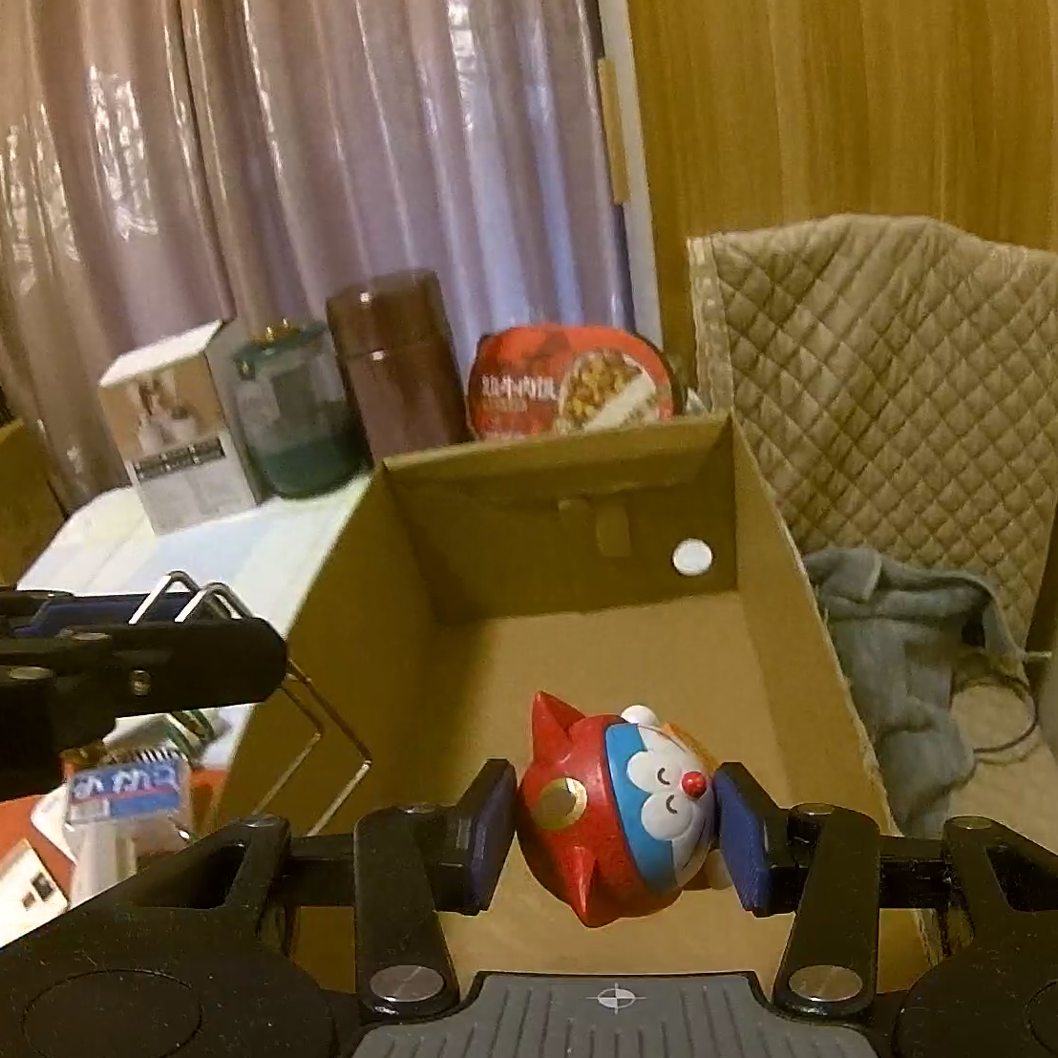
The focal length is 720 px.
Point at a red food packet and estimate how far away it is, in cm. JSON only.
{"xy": [539, 378], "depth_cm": 60.3}
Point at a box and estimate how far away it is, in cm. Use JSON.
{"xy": [174, 430], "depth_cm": 59.3}
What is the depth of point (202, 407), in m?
0.588
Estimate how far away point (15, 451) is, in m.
1.003
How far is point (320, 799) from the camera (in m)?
0.286
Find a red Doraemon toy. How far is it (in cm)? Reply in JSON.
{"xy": [619, 805], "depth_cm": 12.0}
